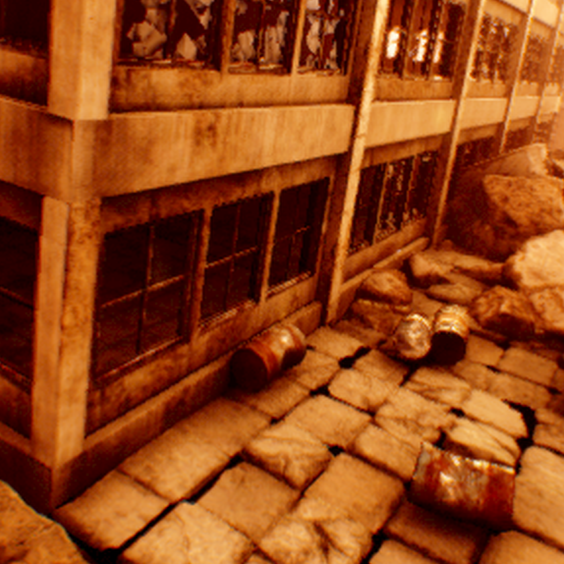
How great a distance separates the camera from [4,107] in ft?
16.8

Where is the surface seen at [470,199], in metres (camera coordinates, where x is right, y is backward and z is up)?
(4.58, -14.78, 2.04)

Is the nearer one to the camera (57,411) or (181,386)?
(57,411)

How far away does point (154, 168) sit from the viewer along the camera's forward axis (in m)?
5.66

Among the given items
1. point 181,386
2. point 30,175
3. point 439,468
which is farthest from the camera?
point 181,386

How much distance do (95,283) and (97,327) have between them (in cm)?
44

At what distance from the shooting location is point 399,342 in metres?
8.94

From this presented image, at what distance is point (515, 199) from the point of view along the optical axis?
13.7 meters

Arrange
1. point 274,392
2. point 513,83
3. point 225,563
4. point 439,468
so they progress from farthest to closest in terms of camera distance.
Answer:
point 513,83, point 274,392, point 439,468, point 225,563

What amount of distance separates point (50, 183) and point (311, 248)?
4.93m

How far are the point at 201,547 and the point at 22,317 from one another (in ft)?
13.2

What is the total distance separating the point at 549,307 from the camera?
10.7m

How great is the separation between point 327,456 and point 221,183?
312cm

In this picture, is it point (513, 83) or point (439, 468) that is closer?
point (439, 468)

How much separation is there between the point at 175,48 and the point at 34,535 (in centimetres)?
1362

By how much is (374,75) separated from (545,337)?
524 cm

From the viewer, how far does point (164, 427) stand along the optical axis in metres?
7.21

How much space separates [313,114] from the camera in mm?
7778

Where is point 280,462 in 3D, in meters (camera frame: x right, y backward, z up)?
(0.01, -6.80, -1.78)

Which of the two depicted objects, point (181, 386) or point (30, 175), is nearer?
point (30, 175)

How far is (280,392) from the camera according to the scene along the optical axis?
809 centimetres

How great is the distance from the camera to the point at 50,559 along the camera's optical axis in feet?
16.2

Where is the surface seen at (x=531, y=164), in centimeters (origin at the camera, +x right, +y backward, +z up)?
(577, -1391, 275)
